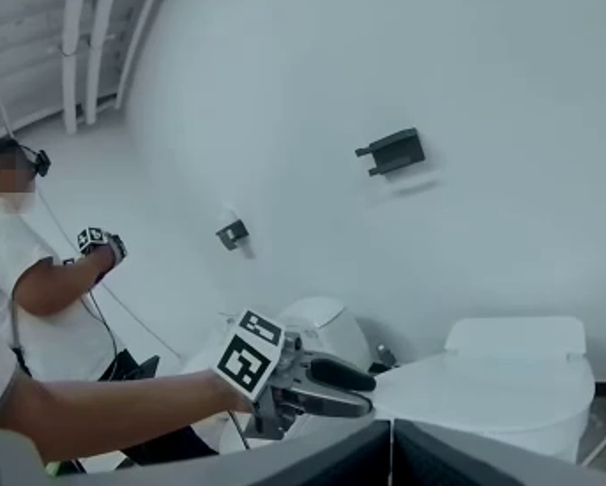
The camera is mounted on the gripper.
How far apart are the surface at (304, 200) and the surface at (414, 250) in real space, point to point? Answer in a sentence.
The surface at (414, 250) lies at a distance from the surface at (304, 200) of about 51.3 cm.
How far apart are the surface at (257, 200) and the surface at (520, 235) in real space, point to point? Answer in a sentence.
The surface at (520, 235) lies at a distance from the surface at (257, 200) of about 117.1 cm.
How far apart are the surface at (255, 91) and the surface at (430, 83) in real space, point to point? Answer in a sentence.
The surface at (430, 83) lies at a distance from the surface at (255, 91) of about 72.8 cm.
how far away is the surface at (257, 200) from the camera in this shot
Answer in a sentence.
The picture puts the surface at (257, 200) at a depth of 139.9 cm.
What's the camera's distance to the surface at (304, 200)? Answer in a sentence.
The depth of the surface at (304, 200) is 116.2 cm.
Estimate how far from the lens the surface at (255, 91) is. Answer in a sentence.
The estimated depth of the surface at (255, 91) from the camera is 110.2 cm.
